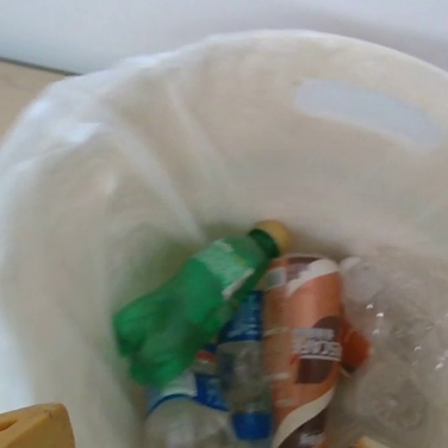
Please identify whether the dimpled green bottle located at 188,315 or the crinkly translucent white liner is closer to the gripper's fingertips.
crinkly translucent white liner

Which way, closer to the camera or farther from it, must the crinkly translucent white liner be carried to arrive at the brown-labelled bottle located at 302,368?
farther

To bring the brown-labelled bottle located at 302,368 to the dimpled green bottle located at 188,315, is the motion to the right or to the left in the image?
left

Which direction on screen, down or up, brings the crinkly translucent white liner to the brown-labelled bottle located at 302,368?
down

